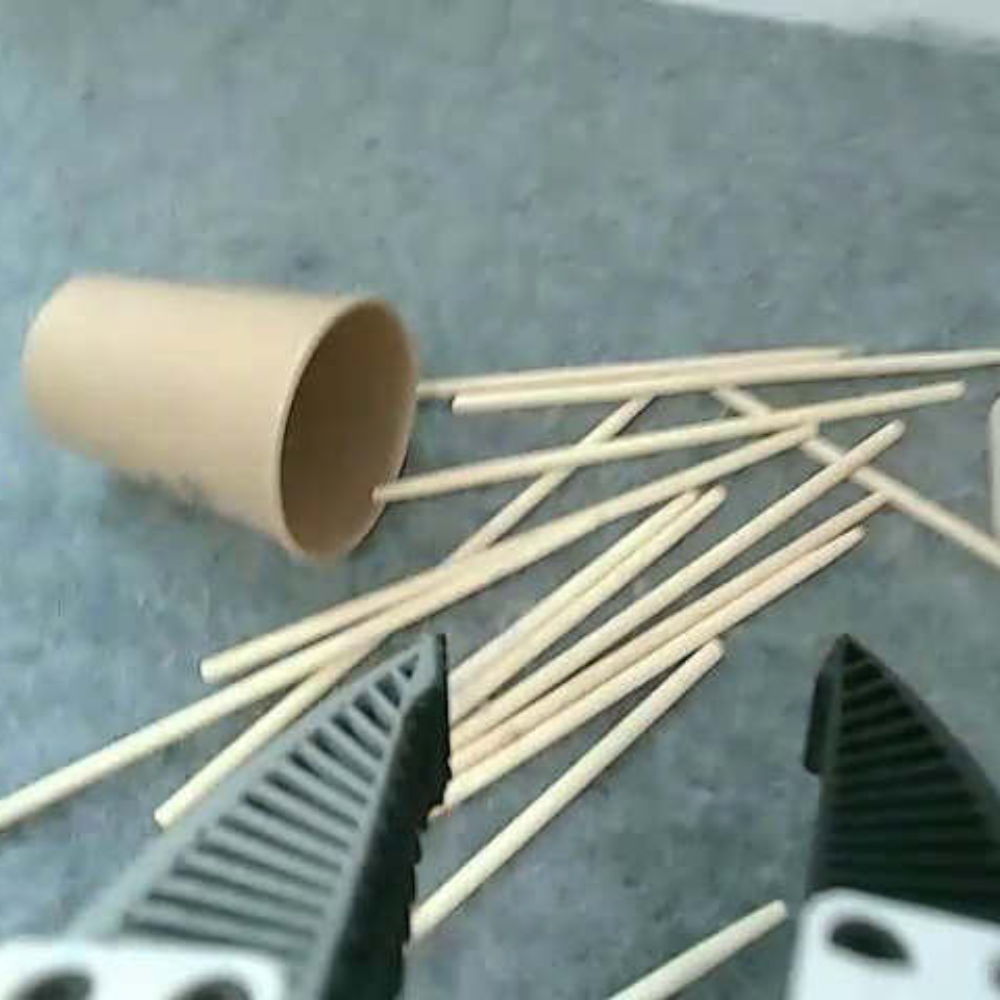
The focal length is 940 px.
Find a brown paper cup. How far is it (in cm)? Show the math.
Location: (253, 401)
Endpoints: (207, 504), (227, 288)
Apparent size = sqrt((227 - 207)**2 + (504 - 288)**2) = 217 px
Actual size ~ 5.0 cm
Depth = focal length * actual size / apparent size = 940 * 5.0 / 217 = 21.7 cm
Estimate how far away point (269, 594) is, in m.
0.247
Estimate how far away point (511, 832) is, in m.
0.216
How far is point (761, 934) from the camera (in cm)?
21.1
